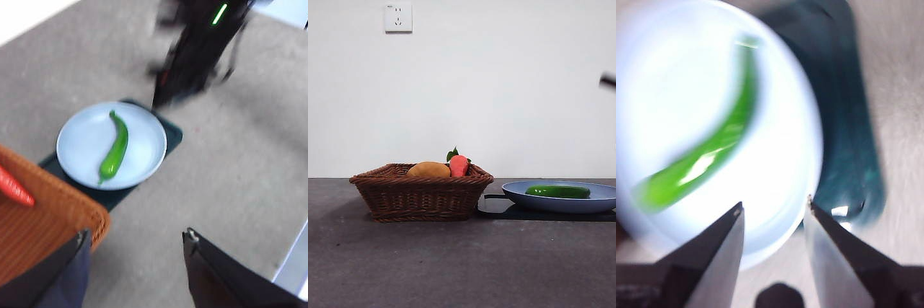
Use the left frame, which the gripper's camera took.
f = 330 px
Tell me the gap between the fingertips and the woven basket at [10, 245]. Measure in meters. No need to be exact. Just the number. 0.43
